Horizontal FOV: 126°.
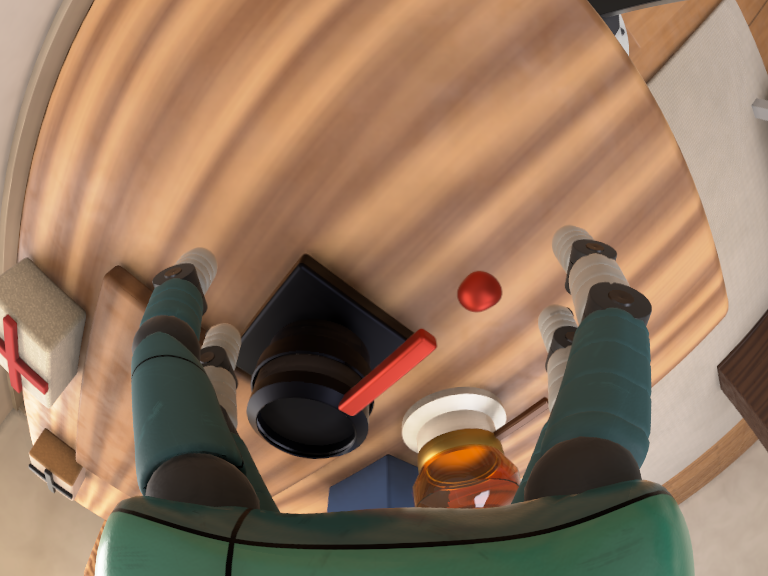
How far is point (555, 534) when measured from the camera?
0.089 feet

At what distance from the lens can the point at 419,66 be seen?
6.16 inches

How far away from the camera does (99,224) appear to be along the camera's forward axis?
7.56 inches

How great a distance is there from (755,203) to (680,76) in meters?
0.756

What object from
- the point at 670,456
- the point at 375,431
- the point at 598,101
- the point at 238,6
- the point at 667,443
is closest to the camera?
the point at 238,6

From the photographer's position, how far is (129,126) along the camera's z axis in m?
0.162

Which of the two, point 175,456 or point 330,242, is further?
point 330,242

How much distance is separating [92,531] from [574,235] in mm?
2938

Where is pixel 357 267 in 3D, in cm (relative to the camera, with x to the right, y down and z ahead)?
(-1.6, -1.3, 21.4)

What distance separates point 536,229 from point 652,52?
3.653ft

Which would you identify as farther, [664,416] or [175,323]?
[664,416]

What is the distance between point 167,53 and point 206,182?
8.6 cm

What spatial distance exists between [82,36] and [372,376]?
11.22 inches

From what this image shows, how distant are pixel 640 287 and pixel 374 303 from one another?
208mm

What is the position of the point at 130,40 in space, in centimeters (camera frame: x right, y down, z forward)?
(-15.4, -15.0, 13.4)

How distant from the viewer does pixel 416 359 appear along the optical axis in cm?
14.7

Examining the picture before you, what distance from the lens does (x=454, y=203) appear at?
0.638ft

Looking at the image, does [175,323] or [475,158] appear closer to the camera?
[175,323]

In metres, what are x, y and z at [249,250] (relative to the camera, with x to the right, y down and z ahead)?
(-0.084, -0.023, 0.207)

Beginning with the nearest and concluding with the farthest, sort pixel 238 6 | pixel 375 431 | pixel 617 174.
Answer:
1. pixel 238 6
2. pixel 617 174
3. pixel 375 431

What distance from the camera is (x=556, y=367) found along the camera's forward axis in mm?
110

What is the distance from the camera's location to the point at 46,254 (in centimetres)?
20.0

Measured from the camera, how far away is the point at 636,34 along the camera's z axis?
65.4cm
